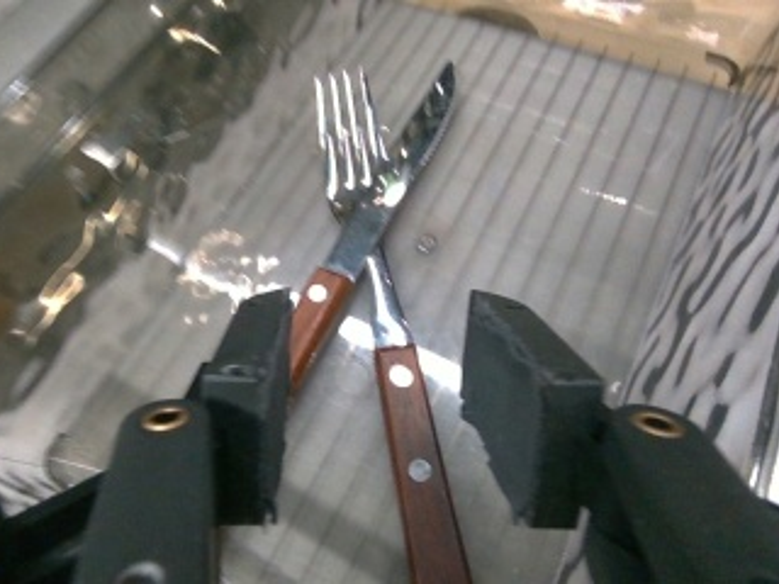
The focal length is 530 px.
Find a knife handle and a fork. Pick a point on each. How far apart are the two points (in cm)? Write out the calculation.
Knife handle: at (434, 551), depth: about 14.0 cm
Fork: at (354, 147), depth: about 20.6 cm
Offset in the image plane: about 12.7 cm
Depth offset = 20.6 - 14.0 = 6.6 cm
Straight-line distance = sqrt(offset in the image plane^2 + depth offset^2) = sqrt(12.7^2 + 6.6^2) = 14.3 cm
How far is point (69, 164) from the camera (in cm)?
15.6
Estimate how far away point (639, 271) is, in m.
0.173
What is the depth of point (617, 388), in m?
0.159
